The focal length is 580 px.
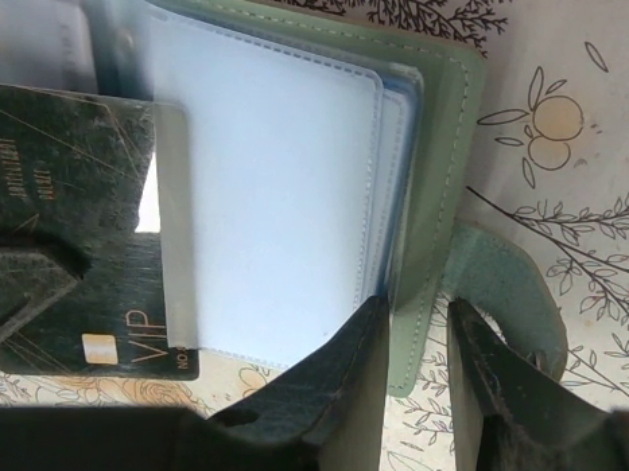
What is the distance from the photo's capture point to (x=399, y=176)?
0.407 ft

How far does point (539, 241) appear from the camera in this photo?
127 millimetres

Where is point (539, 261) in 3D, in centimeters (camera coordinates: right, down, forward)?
(5.3, 0.6, 13.0)

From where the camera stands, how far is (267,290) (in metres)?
0.157

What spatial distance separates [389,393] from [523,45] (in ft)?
0.343

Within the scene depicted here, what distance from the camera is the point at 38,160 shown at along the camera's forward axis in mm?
148

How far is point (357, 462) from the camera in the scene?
88 millimetres

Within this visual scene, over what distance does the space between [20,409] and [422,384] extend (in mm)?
141

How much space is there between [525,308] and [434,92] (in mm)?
56

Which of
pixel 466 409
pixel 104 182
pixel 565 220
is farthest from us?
pixel 104 182

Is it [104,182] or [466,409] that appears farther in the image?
[104,182]

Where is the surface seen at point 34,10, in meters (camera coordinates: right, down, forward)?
(-0.060, -0.049, 0.139)

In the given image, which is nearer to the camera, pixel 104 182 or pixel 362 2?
pixel 362 2

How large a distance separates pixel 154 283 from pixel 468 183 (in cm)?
8.8

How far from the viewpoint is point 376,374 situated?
4.54 inches

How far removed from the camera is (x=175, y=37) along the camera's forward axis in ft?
0.418

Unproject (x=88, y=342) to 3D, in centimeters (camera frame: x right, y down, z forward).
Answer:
(-6.2, 3.0, 17.8)

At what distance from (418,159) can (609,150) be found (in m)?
0.040

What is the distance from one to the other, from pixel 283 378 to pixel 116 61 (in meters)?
0.084

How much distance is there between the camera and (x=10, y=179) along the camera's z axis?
15.1 centimetres

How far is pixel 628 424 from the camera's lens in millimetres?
30

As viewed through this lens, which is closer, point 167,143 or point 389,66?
point 389,66

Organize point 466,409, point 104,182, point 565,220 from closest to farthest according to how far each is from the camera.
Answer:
point 466,409 → point 565,220 → point 104,182
